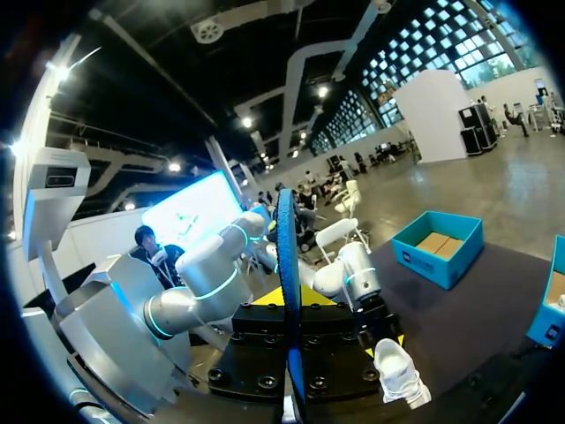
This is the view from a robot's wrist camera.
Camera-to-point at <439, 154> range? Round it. 429 cm
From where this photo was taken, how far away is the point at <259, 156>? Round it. 682 cm
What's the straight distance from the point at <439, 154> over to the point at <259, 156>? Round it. 641 cm
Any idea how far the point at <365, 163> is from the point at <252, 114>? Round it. 476 cm
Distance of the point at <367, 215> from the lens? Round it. 399 cm
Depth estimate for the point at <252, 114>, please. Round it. 565 cm
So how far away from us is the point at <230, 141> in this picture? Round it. 625 cm
